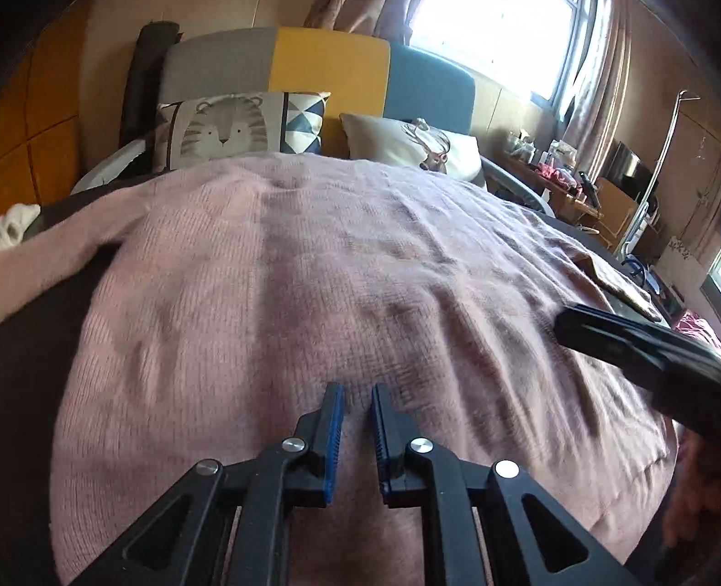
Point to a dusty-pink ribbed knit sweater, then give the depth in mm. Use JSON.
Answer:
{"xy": [344, 281], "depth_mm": 176}

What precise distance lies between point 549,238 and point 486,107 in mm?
1144

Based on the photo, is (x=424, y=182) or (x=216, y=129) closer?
(x=424, y=182)

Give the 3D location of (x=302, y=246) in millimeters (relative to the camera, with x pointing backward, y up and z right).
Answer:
(-201, 34, -42)

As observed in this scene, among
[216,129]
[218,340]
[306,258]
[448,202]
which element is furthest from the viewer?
[216,129]

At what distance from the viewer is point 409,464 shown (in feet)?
0.238

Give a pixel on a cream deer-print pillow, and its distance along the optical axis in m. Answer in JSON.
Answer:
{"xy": [408, 144], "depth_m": 0.744}

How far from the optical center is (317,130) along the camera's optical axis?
720mm

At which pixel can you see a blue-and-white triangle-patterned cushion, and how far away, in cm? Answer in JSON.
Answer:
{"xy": [305, 121], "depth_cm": 67.8}

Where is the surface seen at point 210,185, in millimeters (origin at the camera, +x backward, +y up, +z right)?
(-241, 111, -148)

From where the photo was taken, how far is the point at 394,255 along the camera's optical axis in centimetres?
21.4

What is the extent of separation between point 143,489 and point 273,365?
8.8 cm

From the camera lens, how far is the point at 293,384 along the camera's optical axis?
0.121 m

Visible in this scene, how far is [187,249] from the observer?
17.2 centimetres

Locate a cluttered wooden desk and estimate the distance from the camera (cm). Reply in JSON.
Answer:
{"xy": [568, 180], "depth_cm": 96.7}

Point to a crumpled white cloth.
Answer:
[15,226]

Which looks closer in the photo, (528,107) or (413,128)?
(413,128)

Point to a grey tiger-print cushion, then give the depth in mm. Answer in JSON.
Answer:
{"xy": [225, 130], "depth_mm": 613}

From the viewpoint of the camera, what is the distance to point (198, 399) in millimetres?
105

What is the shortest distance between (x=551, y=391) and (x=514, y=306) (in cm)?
7.6

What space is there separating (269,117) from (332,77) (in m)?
0.256

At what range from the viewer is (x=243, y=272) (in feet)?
0.565

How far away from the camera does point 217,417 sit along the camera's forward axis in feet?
0.335
